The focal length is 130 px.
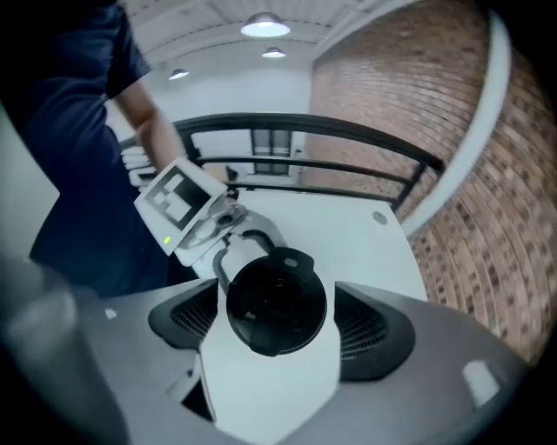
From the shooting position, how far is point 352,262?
0.998 ft

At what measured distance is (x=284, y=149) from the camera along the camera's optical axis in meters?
4.299

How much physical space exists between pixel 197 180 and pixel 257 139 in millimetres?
4653

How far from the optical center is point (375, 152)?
1132mm

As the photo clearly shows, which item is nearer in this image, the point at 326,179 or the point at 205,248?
the point at 205,248

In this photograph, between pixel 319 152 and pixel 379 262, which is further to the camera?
pixel 319 152

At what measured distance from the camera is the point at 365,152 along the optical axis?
1292 millimetres

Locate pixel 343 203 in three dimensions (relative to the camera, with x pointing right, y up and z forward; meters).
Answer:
(0.235, 0.055, 0.437)

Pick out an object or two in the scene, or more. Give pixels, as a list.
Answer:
- lid [277, 303]

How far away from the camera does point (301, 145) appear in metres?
4.402

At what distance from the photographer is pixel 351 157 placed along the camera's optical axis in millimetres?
1619

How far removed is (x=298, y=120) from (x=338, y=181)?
5.874ft

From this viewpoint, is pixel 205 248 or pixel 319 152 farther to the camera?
pixel 319 152

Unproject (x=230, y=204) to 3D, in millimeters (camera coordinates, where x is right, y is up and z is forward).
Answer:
(-54, 16, 144)

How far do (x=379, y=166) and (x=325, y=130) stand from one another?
1048 mm

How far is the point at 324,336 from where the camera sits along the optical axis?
20.4 cm

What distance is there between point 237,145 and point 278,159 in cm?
420.4

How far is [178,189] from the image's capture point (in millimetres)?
113
